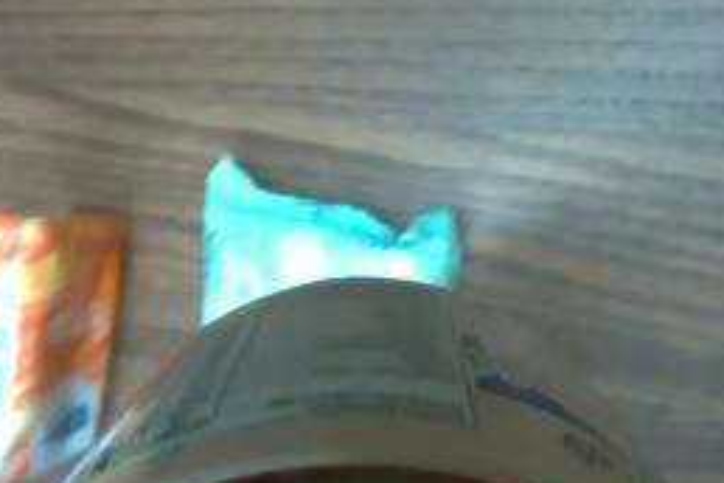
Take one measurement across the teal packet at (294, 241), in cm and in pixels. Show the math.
Physical size ≈ 7.2 cm
Opposite edges: (206, 241), (458, 241)
Size in the image = 458 - 206 = 252 px
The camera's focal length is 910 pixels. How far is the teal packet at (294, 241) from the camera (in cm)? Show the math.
Distance = focal length × physical size / size in the image = 910 × 7.2 / 252 = 26.0 cm
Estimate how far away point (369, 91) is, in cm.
27.3
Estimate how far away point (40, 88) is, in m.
0.294
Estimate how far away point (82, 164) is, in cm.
29.3
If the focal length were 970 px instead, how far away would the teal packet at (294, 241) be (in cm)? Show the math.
Distance = focal length × physical size / size in the image = 970 × 7.2 / 252 = 27.7 cm
